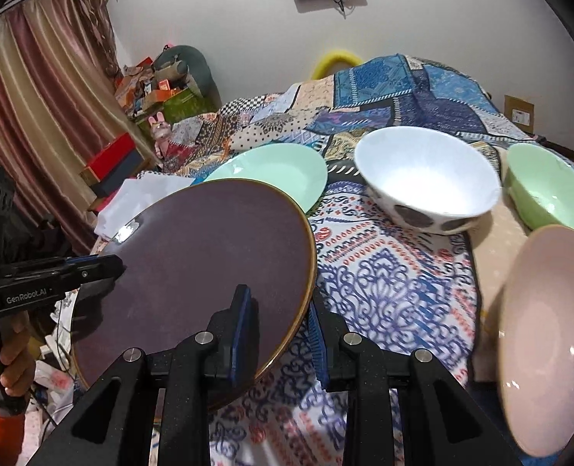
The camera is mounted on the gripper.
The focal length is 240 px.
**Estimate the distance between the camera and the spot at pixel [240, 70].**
1326 millimetres

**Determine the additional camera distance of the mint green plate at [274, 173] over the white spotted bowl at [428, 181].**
91 millimetres

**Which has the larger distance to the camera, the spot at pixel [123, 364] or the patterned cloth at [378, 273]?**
The patterned cloth at [378, 273]

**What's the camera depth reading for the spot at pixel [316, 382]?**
130 millimetres

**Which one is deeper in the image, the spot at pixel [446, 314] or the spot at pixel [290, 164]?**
The spot at pixel [290, 164]

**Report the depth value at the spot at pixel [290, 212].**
151 millimetres

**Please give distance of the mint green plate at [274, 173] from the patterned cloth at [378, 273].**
198 millimetres

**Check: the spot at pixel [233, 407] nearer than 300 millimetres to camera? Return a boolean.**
True

